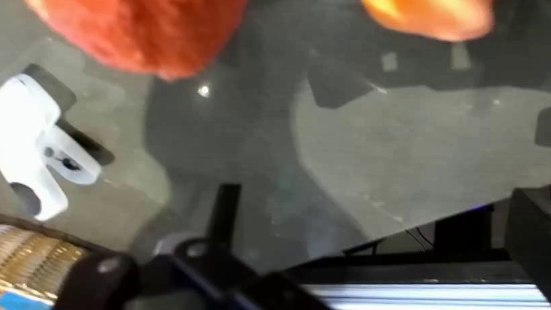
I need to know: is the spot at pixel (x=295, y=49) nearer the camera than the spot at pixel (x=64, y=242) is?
Yes.
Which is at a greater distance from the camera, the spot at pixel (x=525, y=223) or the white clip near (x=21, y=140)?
The white clip near (x=21, y=140).
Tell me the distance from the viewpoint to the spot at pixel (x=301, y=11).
0.171 m.
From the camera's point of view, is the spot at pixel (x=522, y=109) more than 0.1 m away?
Yes.
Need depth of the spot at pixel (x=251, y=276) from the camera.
0.105 m.
